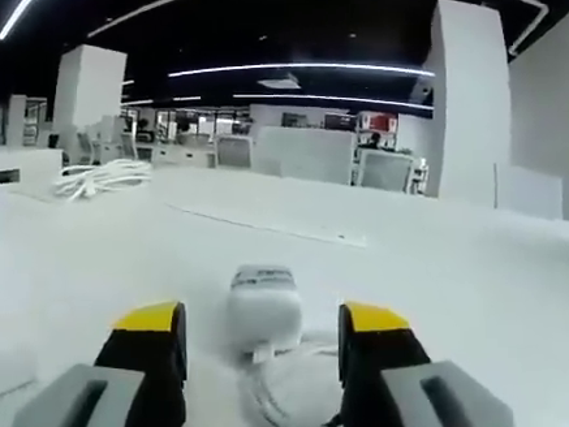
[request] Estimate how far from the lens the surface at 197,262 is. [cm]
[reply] 23.2 centimetres.
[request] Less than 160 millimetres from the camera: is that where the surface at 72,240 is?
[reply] No.
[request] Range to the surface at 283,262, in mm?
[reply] 254 millimetres.
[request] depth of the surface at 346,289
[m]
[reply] 0.211 metres.
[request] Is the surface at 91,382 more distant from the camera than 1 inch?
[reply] Yes.
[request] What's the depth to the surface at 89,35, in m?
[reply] 2.950 metres.
